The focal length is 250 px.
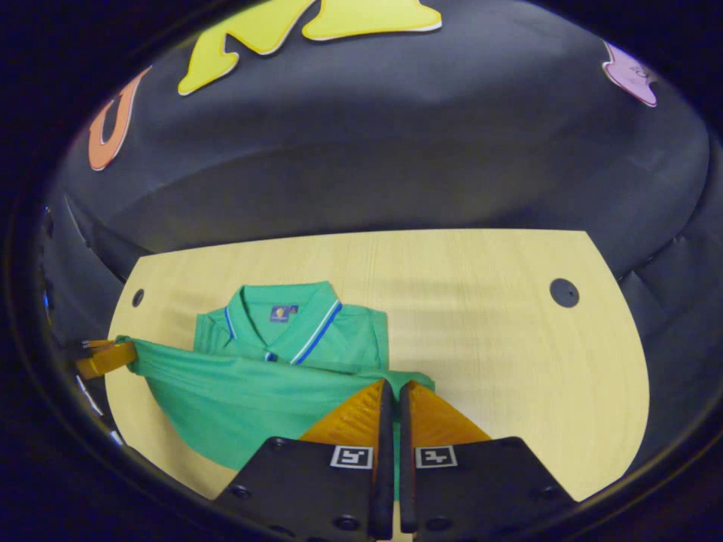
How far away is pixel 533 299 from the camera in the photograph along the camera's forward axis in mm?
270

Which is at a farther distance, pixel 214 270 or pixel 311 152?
pixel 214 270

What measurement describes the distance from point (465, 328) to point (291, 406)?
228mm

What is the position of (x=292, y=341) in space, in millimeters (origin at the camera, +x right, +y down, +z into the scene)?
(-89, 99, 286)

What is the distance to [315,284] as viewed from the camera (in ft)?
1.10

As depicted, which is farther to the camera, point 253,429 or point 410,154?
point 410,154

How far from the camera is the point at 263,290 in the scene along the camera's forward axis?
34.5 centimetres

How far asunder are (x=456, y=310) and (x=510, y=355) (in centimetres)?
9.7

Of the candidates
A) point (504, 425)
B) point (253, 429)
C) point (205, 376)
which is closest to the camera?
point (504, 425)

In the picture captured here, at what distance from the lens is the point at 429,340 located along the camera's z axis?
264 mm

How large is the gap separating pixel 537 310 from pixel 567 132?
29.5 cm

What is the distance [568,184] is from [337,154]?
361 mm

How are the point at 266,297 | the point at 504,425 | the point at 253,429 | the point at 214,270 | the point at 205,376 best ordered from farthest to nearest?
the point at 214,270
the point at 266,297
the point at 205,376
the point at 253,429
the point at 504,425

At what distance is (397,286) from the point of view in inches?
12.85

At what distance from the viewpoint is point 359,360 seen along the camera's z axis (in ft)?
0.86

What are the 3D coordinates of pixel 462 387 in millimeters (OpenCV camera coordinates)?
(105, 144, 218)

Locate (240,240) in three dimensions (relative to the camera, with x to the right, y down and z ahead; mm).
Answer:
(-243, -69, 437)

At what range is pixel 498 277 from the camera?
1.007ft

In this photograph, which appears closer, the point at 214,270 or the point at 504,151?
the point at 504,151

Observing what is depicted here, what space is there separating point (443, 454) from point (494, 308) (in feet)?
0.87

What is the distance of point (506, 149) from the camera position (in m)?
0.24

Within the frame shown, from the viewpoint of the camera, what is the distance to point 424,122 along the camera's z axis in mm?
228

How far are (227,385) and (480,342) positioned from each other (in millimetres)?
320
